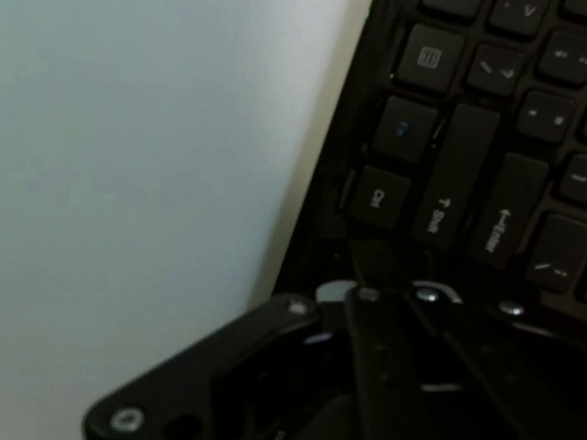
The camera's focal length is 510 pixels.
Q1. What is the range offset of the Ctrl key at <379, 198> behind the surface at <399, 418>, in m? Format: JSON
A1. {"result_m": 0.093}

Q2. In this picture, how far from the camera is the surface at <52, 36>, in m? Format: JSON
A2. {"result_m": 0.190}

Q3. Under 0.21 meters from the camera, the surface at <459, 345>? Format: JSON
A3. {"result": true}

